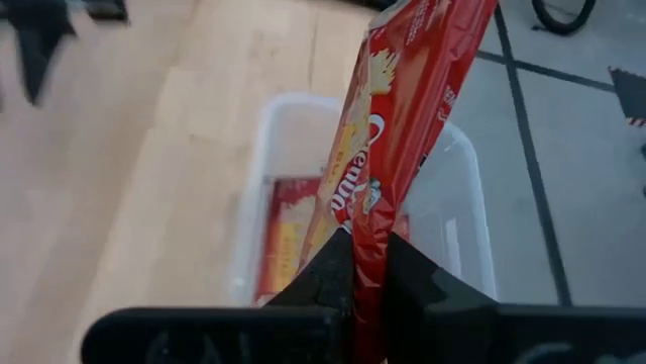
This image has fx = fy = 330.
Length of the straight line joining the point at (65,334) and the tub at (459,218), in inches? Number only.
14.4

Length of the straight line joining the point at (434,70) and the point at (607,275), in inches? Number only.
69.6

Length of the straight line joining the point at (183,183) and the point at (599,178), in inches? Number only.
75.5

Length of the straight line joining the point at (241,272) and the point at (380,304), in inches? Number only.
11.3

